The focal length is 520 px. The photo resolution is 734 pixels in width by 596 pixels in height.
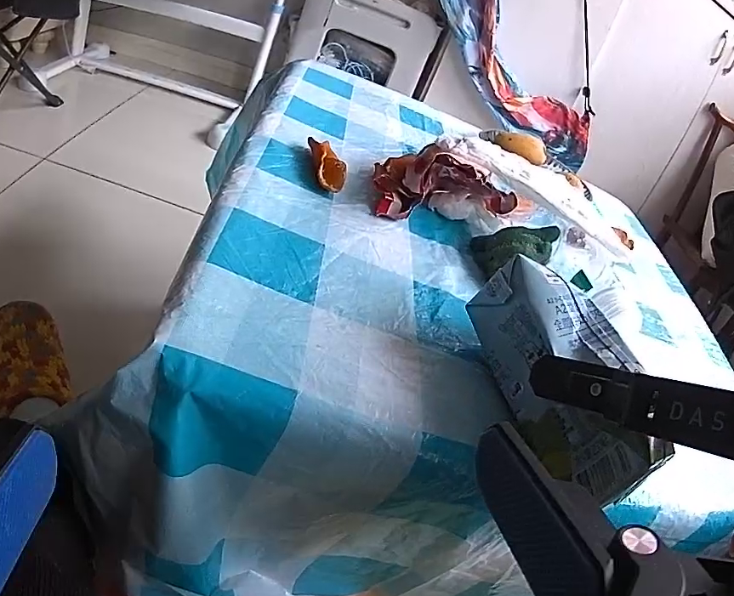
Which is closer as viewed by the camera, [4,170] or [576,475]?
[576,475]

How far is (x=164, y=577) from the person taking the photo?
0.709ft

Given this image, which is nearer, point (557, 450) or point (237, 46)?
point (557, 450)

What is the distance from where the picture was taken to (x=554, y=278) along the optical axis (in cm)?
24.4

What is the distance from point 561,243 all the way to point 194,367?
0.825ft

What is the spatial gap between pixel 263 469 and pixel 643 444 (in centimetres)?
15.2

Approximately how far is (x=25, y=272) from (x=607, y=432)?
807mm

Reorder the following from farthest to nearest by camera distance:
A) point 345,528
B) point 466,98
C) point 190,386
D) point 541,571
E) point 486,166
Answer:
1. point 466,98
2. point 486,166
3. point 345,528
4. point 190,386
5. point 541,571

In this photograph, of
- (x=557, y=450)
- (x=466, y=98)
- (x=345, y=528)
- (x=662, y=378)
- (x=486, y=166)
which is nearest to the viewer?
(x=662, y=378)

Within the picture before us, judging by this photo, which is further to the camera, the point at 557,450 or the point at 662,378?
the point at 557,450

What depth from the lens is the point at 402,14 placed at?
1189mm

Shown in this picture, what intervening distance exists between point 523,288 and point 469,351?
46mm

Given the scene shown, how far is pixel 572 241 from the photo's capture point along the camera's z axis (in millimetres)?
330

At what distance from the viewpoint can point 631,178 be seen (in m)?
1.430

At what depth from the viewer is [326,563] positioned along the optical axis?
0.849ft

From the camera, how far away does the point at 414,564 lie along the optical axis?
0.846 feet

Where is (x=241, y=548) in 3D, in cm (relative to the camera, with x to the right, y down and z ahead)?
(-5.9, 12.9, 24.0)

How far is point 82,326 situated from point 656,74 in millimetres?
1522

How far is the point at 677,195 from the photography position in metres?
1.440

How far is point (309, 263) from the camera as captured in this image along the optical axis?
0.267 metres

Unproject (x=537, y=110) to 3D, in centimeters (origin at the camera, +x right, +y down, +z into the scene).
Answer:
(46.7, -48.0, 127.1)

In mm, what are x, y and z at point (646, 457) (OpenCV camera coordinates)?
(110, 60, 174)
